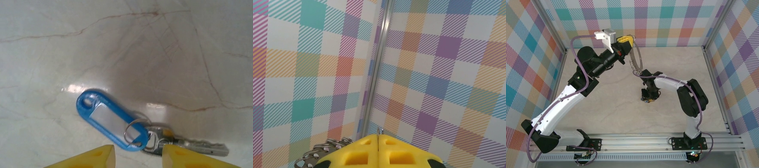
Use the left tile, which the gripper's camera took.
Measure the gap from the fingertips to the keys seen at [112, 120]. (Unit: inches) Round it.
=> From the end effector fingertips to the keys seen at [112, 120] it is 1 inch.
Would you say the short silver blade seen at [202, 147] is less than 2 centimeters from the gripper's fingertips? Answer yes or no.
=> no
